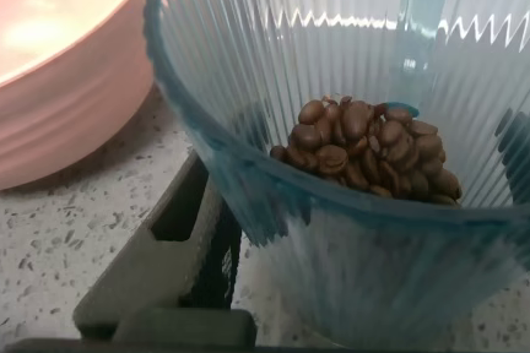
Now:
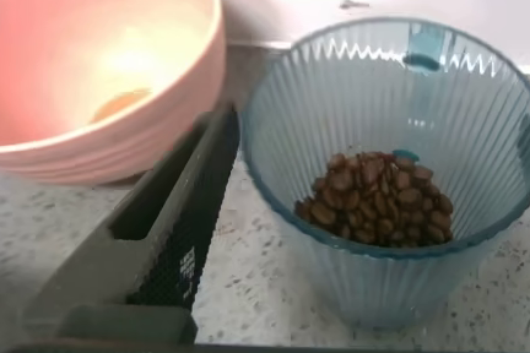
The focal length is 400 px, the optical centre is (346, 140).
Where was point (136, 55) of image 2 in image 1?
[49, 29]
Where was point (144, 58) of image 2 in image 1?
[59, 32]
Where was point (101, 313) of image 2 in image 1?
on the gripper
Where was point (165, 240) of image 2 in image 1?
on the gripper
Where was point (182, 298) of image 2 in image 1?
on the gripper
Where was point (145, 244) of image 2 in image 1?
on the gripper
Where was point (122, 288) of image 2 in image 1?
on the gripper
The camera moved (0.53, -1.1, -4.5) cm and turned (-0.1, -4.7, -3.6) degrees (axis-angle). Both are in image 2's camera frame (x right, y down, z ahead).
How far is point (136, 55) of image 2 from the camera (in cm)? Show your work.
In image 1: (49, 29)
Lens distortion: small
Without the rotation = (49, 29) rotated by (0.1, 4.7, 3.6) degrees = (104, 18)
Shift in y = 18 - 55 = -37 px
Pixels from centre = 18 - 140 = -122 px
Depth = (focal length * move down - pixels from centre * move ahead) / shift = (400 * (-1.1) - (-122) * (-4.5)) / (-37) = (-440 - 549) / (-37) = -989 / (-37) = 26.7 cm
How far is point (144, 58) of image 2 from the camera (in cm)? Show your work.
In image 1: (59, 32)
Lens distortion: small
Without the rotation = (59, 32) rotated by (0.1, 4.7, 3.6) degrees = (113, 21)
Shift in y = 21 - 58 = -37 px
Pixels from centre = 21 - 140 = -119 px
Depth = (focal length * move down - pixels from centre * move ahead) / shift = (400 * (-1.1) - (-119) * (-4.5)) / (-37) = (-440 - 535.5) / (-37) = -975.5 / (-37) = 26.4 cm
